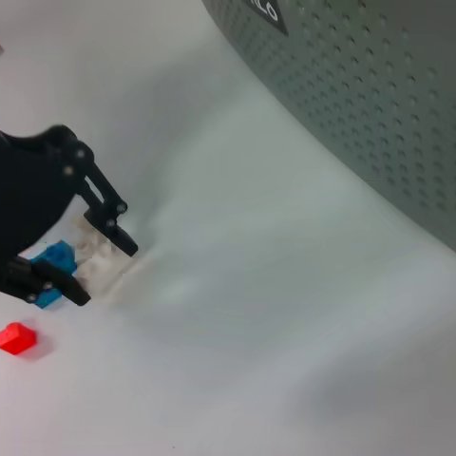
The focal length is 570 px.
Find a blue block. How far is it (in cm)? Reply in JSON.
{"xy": [59, 254], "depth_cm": 35.6}
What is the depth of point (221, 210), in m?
0.344
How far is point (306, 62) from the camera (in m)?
0.260
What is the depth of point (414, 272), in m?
0.286
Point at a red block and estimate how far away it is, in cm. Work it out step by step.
Pixel: (17, 337)
Edges: (9, 352), (23, 325)
Span in the image = sqrt((23 - 9)^2 + (352 - 325)^2) = 30 px
Physical span ≈ 1.7 cm
Distance = focal length * physical span / span in the image = 570 * 1.7 / 30 = 32.3 cm
